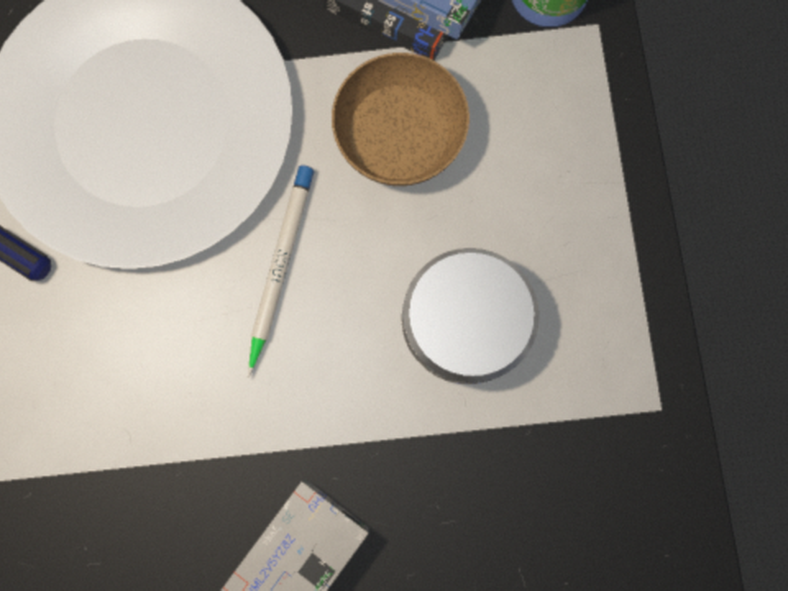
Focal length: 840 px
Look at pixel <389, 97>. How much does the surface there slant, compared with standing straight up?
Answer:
90 deg.
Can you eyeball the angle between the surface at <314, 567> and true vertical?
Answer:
90 deg.
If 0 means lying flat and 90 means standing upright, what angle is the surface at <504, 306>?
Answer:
0 deg.
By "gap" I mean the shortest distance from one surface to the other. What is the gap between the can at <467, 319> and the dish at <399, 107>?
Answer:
0.049 m.
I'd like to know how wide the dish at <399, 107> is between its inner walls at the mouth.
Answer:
0.087 m.
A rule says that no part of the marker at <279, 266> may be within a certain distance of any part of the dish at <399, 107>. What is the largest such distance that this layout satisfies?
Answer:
0.024 m.
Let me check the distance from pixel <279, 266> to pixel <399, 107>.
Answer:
0.138 m.
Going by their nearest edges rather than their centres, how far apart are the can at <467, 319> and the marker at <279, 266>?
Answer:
0.081 m.
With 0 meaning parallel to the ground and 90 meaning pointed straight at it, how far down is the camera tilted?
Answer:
81 deg.
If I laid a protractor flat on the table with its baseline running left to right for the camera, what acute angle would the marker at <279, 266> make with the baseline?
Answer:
76 deg.
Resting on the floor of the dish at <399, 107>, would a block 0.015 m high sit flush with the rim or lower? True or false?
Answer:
True.
